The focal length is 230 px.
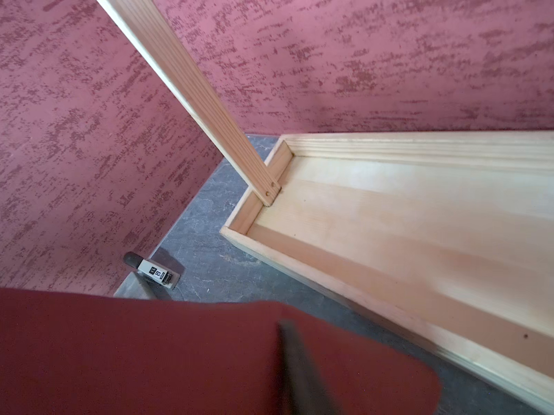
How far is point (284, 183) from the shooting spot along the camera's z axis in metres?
0.480

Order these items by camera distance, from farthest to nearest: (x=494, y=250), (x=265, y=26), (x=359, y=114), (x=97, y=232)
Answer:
(x=97, y=232), (x=359, y=114), (x=265, y=26), (x=494, y=250)

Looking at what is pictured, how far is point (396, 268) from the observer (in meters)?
0.307

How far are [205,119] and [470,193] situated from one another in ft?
1.175

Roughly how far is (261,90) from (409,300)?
0.466 m

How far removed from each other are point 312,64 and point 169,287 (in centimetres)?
47.8

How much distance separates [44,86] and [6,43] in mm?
74

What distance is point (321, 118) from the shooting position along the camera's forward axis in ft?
1.617

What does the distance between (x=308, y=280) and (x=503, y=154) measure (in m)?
0.263

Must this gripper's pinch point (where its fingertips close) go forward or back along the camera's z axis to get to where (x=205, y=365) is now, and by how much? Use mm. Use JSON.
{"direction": "back", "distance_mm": 26}

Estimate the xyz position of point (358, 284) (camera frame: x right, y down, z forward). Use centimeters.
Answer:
(10.4, 9.2, 31.6)

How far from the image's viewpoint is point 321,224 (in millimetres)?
390

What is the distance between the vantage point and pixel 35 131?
421mm

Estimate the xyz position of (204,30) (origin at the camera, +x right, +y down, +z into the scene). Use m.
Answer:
(-0.154, -0.348, 0.472)

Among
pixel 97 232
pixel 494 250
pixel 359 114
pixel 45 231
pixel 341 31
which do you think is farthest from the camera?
pixel 97 232

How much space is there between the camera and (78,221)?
507mm

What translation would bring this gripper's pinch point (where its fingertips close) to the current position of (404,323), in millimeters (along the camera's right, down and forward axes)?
(126, 52, 136)

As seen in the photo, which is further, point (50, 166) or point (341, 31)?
point (50, 166)

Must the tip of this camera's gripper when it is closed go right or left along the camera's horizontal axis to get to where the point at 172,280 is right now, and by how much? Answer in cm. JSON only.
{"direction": "left", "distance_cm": 21.0}

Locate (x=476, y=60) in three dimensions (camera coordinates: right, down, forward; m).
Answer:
(0.222, -0.155, 0.281)

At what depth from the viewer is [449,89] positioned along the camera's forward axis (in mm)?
320

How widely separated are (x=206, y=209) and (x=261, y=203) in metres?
0.177

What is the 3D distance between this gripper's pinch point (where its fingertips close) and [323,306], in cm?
24.9

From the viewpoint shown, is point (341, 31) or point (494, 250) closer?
point (494, 250)

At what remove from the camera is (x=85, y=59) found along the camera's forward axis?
45.1 cm

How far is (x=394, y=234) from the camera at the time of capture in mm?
329

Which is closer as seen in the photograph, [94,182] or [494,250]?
[494,250]
